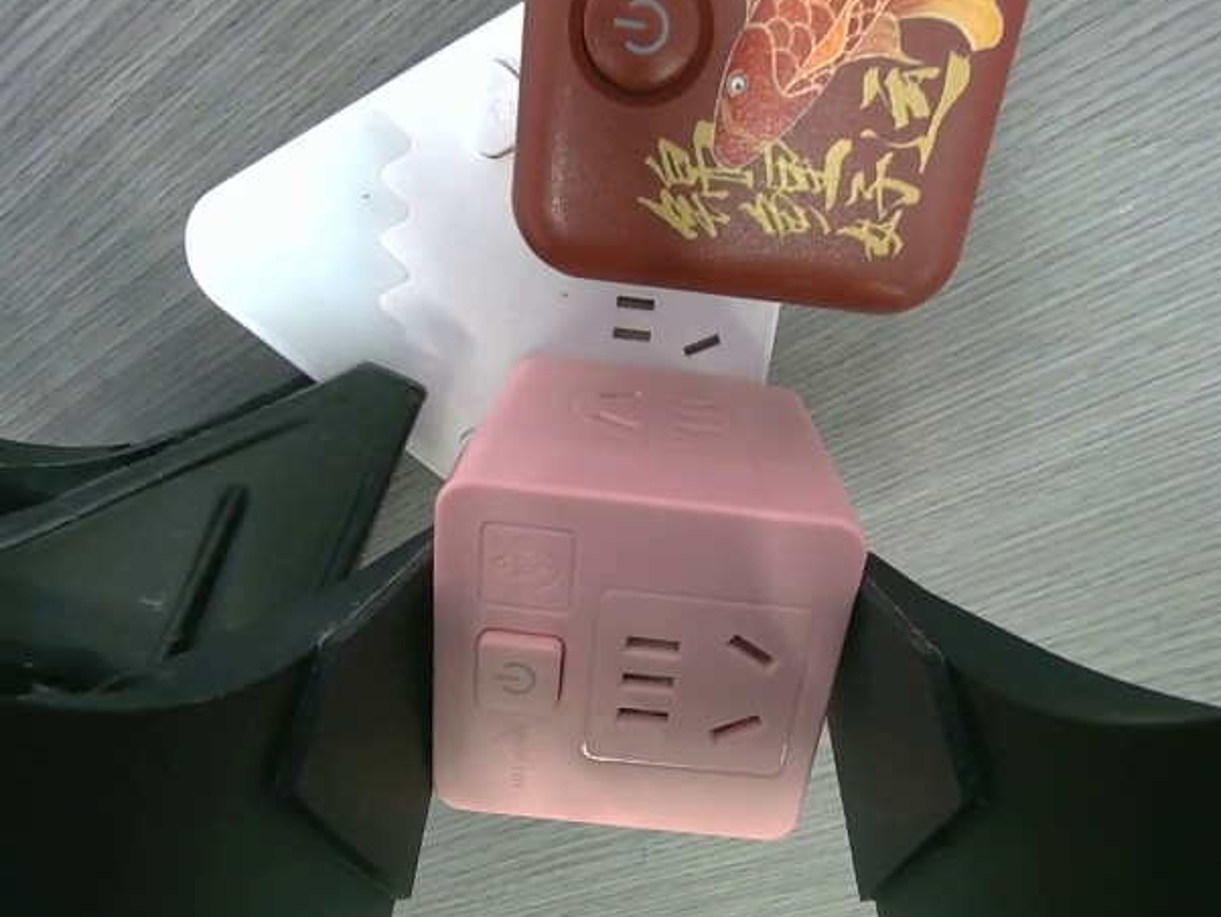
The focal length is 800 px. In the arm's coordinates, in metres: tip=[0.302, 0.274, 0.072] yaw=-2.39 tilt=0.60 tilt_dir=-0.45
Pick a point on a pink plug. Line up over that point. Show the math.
Pink plug: at (652, 546)
Spot straight below the gripper: (637, 551)
Gap right in the picture ≈ 0.012 m
Gap up in the picture ≈ 0.019 m
Picture right, in the arm's axes = (cos(yaw), sin(yaw)) = (cos(-2.39), sin(-2.39)) = (-0.731, -0.683)
Picture up, in the arm's axes = (-sin(yaw), cos(yaw)) = (0.683, -0.731)
Move = gap right × picture right + gap up × picture up = 0.012 × (-0.731, -0.683) + 0.019 × (0.683, -0.731) = (0.004, -0.022) m
New position = tip + move = (0.302, 0.274) + (0.004, -0.022) = (0.306, 0.252) m
Length of the move = √(0.004² + (-0.022)²) = 0.022 m
Lined up to begin with (within 0.02 m)? 0.022 ≥ 0.02, so no
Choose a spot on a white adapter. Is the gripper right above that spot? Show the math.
White adapter: at (368, 244)
Spot straight below the gripper: (637, 551)
Gap right in the picture ≈ -0.056 m
Gap up in the picture ≈ 0.054 m
Picture right, in the arm's axes = (cos(yaw), sin(yaw)) = (cos(-2.39), sin(-2.39)) = (-0.731, -0.683)
Picture up, in the arm's axes = (-sin(yaw), cos(yaw)) = (0.683, -0.731)
Move = gap right × picture right + gap up × picture up = -0.056 × (-0.731, -0.683) + 0.054 × (0.683, -0.731) = (0.078, -0.001) m
New position = tip + move = (0.302, 0.274) + (0.078, -0.001) = (0.380, 0.273) m
Length of the move = √(0.078² + (-0.001)²) = 0.078 m
Lined up (within 0.02 m)? 0.078 ≥ 0.02, so no
